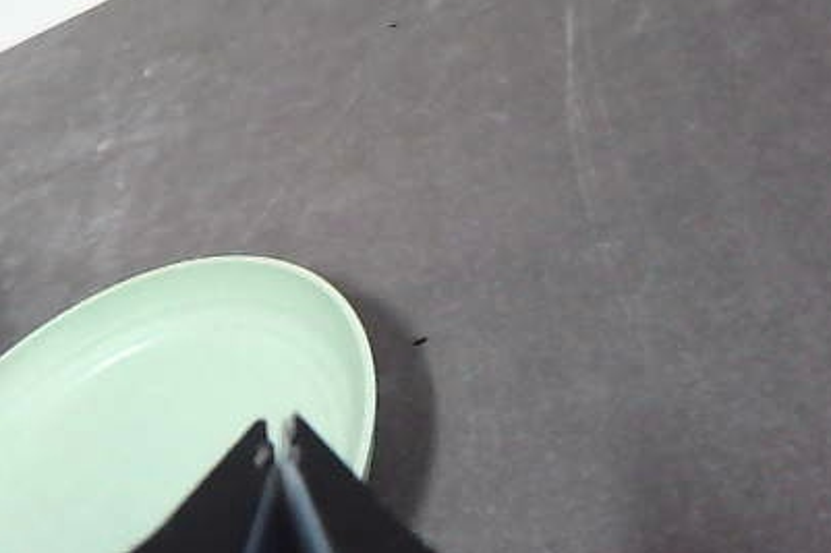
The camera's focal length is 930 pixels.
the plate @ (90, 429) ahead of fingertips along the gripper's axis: 19 cm
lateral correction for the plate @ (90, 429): left
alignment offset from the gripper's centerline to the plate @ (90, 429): 7 cm left, 11 cm down
